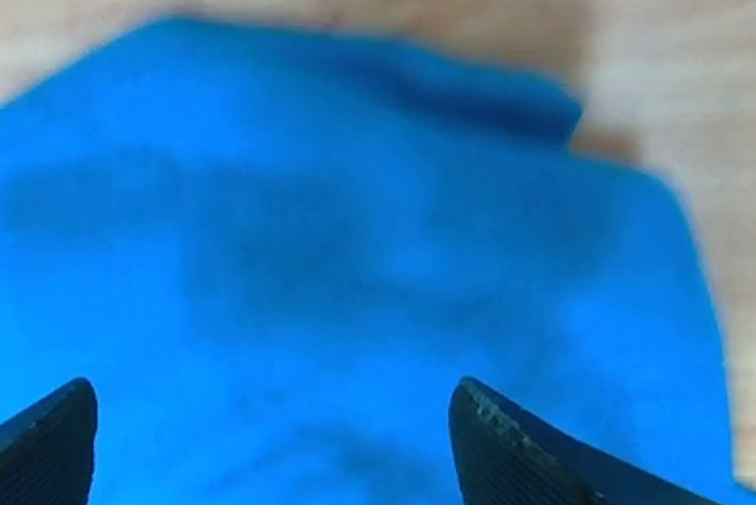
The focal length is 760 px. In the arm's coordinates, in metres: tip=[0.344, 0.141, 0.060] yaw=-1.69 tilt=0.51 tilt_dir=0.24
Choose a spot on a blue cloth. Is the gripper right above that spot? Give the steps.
Blue cloth: pixel (269, 231)
Spot straight below the gripper: (304, 330)
Offset right in the picture ≈ -0.008 m
Offset up in the picture ≈ 0.024 m
Picture right, in the arm's axes = (cos(yaw), sin(yaw)) = (cos(-1.69), sin(-1.69)) = (-0.119, -0.993)
Picture up, in the arm's axes = (-sin(yaw), cos(yaw)) = (0.993, -0.119)
Move = offset right × picture right + offset up × picture up = -0.008 × (-0.119, -0.993) + 0.024 × (0.993, -0.119) = (0.025, 0.005) m
Goal = tip + move = (0.344, 0.141) + (0.025, 0.005) = (0.369, 0.146) m
Distance to move = √(0.025² + 0.005²) = 0.025 m
Lined up (within 0.02 m)? 0.025 ≥ 0.02, so no
